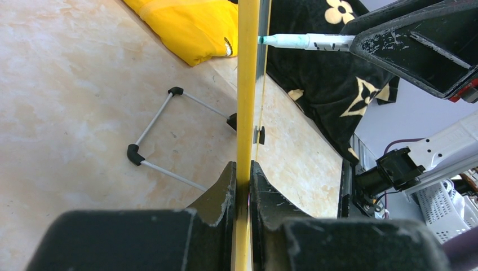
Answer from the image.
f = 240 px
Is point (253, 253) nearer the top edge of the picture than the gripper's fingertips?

No.

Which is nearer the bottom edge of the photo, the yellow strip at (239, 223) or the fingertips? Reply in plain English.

The yellow strip at (239, 223) is nearer the bottom of the photo than the fingertips.

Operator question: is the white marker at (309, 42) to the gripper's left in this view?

No

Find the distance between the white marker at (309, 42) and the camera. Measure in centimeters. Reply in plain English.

Along the camera's viewing axis, the white marker at (309, 42) is 15.4cm out.

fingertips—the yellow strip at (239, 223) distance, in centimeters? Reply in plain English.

The separation between the fingertips and the yellow strip at (239, 223) measures 4.1cm.

